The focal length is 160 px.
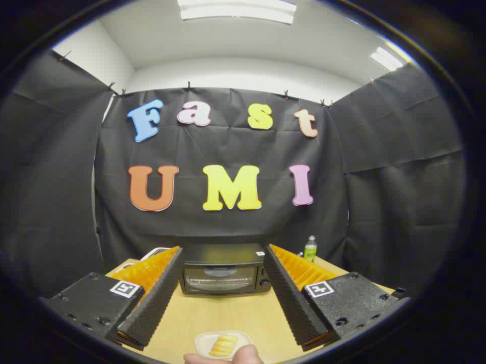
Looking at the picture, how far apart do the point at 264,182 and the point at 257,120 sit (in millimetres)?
513

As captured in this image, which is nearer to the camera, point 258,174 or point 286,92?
point 258,174

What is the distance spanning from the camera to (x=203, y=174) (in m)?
0.91

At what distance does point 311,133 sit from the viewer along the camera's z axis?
1.14 m

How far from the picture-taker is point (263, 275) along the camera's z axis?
1.507ft

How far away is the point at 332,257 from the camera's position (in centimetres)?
95.9

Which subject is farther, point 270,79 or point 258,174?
point 270,79

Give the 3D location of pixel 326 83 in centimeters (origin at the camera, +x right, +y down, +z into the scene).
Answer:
(111.0, -143.2, 145.0)

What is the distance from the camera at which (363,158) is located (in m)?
0.94

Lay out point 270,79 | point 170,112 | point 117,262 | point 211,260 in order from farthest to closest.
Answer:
1. point 270,79
2. point 170,112
3. point 117,262
4. point 211,260

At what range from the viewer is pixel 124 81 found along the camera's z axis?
2.843ft

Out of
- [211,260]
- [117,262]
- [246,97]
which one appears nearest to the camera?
[211,260]

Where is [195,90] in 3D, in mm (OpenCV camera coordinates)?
(-333, -791, 997)

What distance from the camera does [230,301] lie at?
0.42 metres

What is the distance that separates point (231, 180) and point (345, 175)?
0.90m

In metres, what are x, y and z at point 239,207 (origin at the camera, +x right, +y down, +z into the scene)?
(-0.020, 0.169, 0.915)

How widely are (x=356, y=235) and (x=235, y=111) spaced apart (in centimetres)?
134.9

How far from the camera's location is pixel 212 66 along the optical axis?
116.9 centimetres

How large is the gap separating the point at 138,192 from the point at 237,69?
4.926ft

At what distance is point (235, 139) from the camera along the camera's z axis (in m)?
1.01

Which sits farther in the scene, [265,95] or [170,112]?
[265,95]

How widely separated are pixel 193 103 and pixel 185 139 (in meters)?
0.33

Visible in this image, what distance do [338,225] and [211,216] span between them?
0.91m
